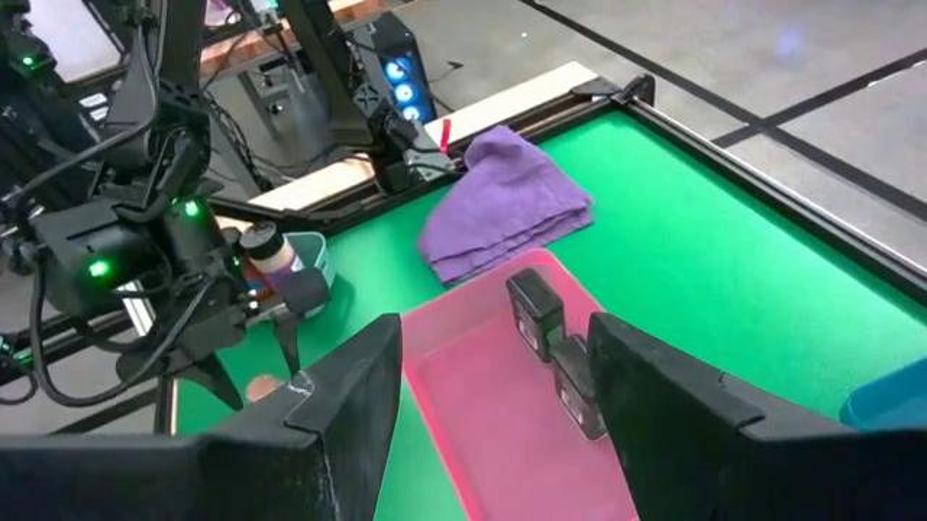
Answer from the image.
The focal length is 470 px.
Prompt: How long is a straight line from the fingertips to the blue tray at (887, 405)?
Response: 42.6 cm

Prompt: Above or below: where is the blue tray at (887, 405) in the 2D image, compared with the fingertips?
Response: below

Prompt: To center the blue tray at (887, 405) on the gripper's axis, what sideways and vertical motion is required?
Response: right by 32.3 cm / down by 18.3 cm

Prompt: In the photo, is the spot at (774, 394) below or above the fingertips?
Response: below

